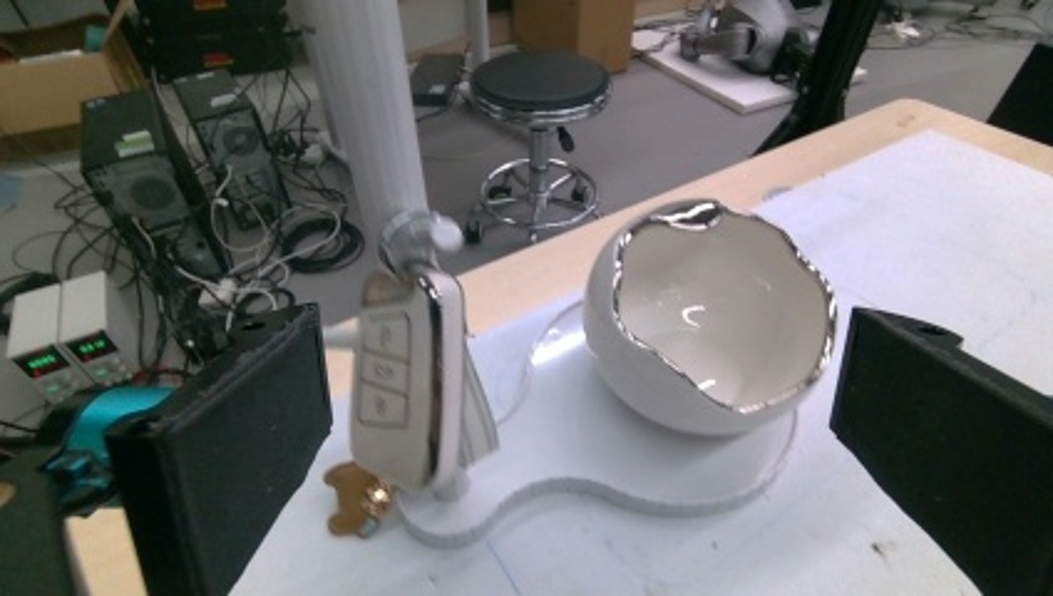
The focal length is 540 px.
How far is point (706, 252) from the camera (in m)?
0.336
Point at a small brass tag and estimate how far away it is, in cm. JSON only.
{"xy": [351, 507], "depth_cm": 28.7}
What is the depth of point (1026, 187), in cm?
52.8
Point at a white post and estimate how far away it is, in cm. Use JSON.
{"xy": [361, 112], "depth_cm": 14.3}
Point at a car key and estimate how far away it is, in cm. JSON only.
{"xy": [406, 373], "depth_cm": 16.3}
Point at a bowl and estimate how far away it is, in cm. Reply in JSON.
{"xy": [714, 329], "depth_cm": 34.3}
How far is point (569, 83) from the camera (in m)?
1.163
